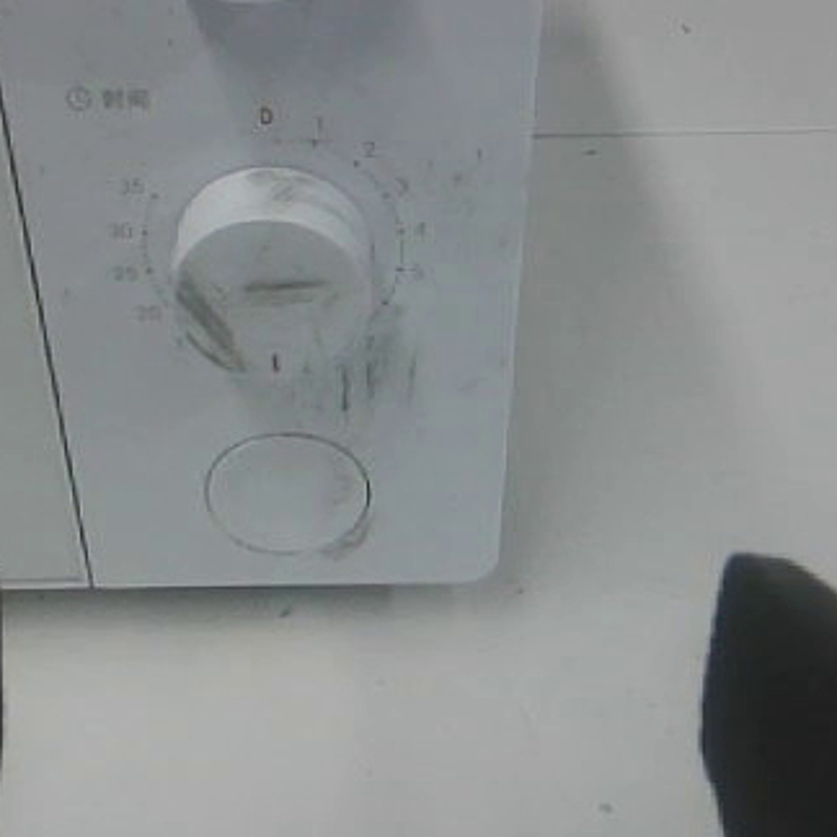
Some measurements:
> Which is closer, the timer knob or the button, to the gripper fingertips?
The timer knob is nearer.
